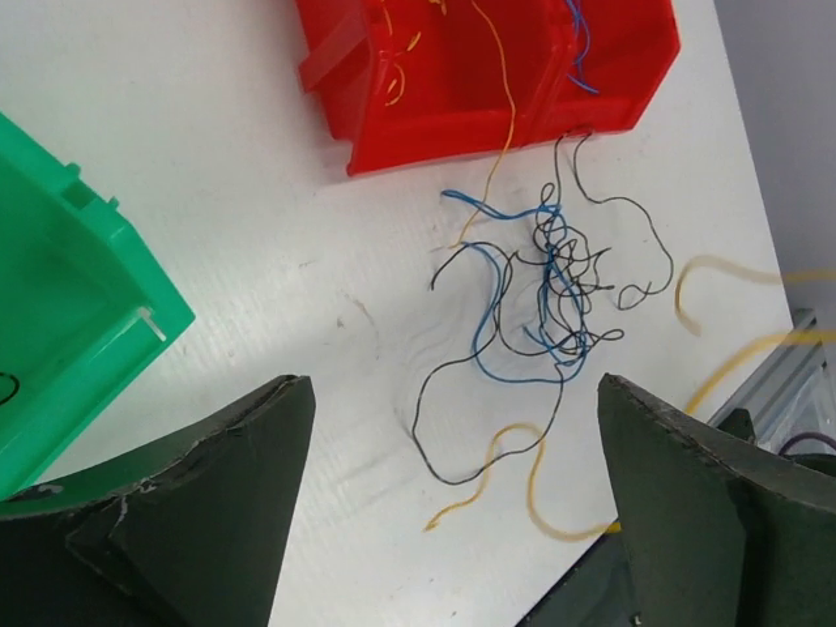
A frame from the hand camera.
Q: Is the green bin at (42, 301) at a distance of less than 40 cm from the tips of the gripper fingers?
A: Yes
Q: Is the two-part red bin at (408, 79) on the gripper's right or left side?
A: Left
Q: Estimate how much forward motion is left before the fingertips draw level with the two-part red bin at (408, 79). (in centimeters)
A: About 23.7 cm
